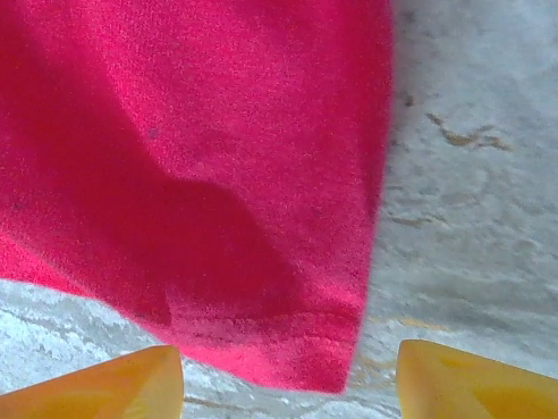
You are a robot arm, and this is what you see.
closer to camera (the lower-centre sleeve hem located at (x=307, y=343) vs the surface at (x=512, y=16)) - the surface at (x=512, y=16)
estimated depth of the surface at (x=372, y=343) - 0.112 meters
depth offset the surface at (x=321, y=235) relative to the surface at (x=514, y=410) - 0.028 meters
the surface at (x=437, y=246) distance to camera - 0.096 meters
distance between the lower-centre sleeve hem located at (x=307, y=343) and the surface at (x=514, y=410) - 0.051 meters
